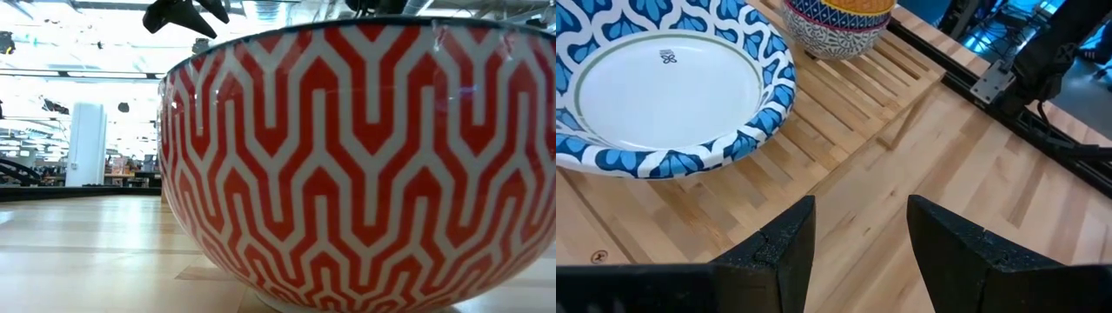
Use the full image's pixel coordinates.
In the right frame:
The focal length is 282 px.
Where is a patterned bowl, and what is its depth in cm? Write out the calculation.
Pixel: (838, 25)
Opposite edges: (789, 29), (882, 29)
Size in the image = 882 - 789 = 93 px
Actual size ≈ 9.2 cm
Distance = focal length · actual size / size in the image = 282 · 9.2 / 93 = 27.9 cm
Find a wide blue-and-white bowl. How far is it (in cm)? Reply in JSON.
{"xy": [670, 87], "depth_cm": 23.1}
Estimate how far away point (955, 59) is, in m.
0.720
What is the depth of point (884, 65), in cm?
34.8
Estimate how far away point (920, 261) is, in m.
0.094
